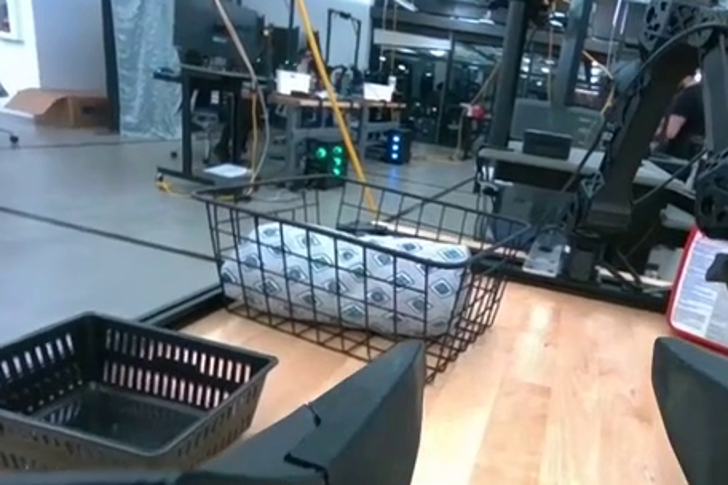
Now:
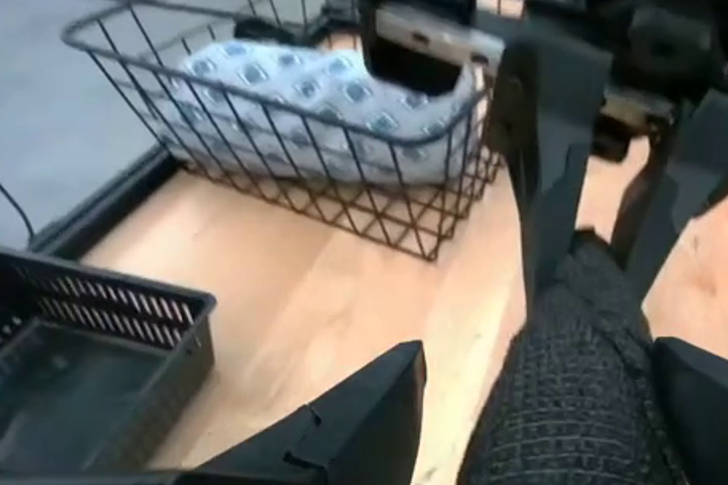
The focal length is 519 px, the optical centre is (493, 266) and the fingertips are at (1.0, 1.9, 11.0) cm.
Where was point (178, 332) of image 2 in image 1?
[227, 392]
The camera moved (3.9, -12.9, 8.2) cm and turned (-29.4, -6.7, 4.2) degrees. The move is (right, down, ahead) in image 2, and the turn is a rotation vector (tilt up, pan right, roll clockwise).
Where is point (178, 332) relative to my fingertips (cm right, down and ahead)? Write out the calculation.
Same point in image 1: (227, 392)
Lens distortion: small
Without the rotation = (227, 392) rotated by (29.4, 6.7, -4.2) degrees = (300, 136)
Disparity in y = 136 − 332 = -196 px
Pixels from centre = 136 − 266 = -130 px
Depth = (focal length × move down − pixels from centre × move ahead) ÷ disparity = (519 × (-12.9) − (-130) × 8.2) ÷ (-196) = (-6695.1 − (-1066)) ÷ (-196) = -5629.1 ÷ (-196) = 28.7 cm
Right of the camera ≈ -17.6 cm
Down from the camera ≈ 3.7 cm
Offset = (right, down, depth) − fingertips = (-17.6, 3.7, 28.7) − (1.0, 1.9, 11.0) = (-18.6, 1.8, 17.7) cm
Between the fingers? no
